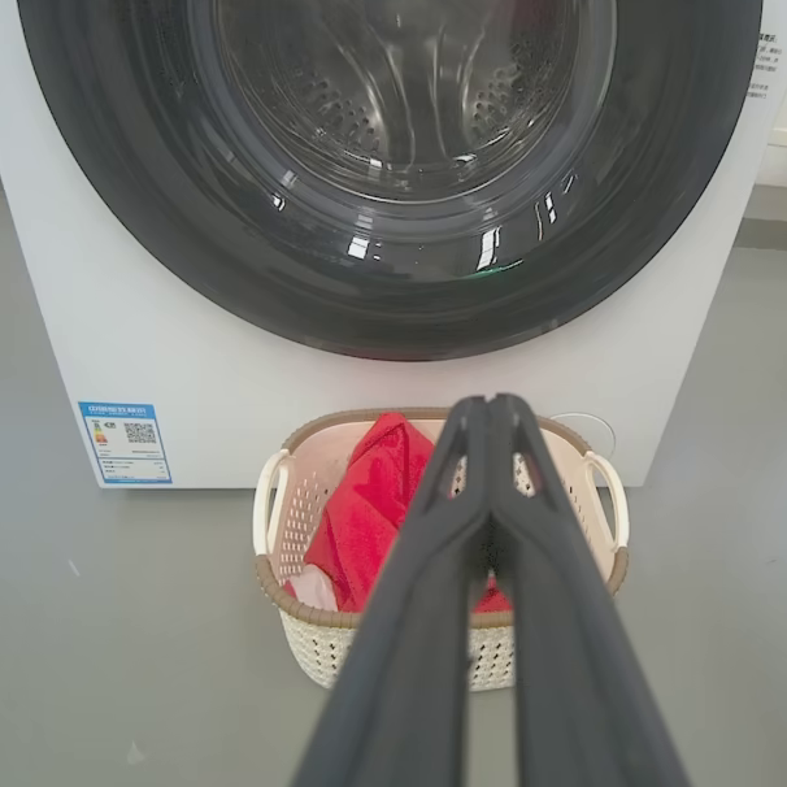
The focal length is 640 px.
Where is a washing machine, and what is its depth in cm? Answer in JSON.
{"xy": [381, 82], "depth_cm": 48.0}
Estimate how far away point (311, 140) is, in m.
0.497
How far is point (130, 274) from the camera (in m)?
0.504
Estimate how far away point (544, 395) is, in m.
0.611
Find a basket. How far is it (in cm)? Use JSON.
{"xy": [307, 465], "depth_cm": 56.1}
